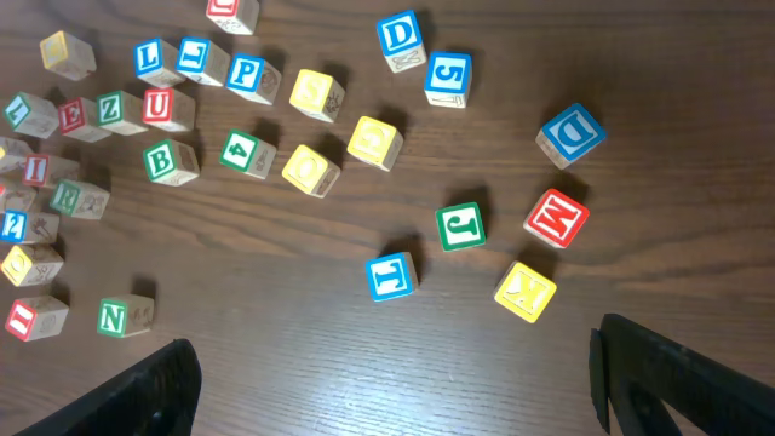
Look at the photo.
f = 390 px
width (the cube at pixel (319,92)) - 3.9 cm
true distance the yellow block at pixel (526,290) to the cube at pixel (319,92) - 21.2 cm
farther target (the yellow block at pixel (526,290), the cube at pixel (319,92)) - the cube
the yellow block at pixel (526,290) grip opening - 3.1 cm
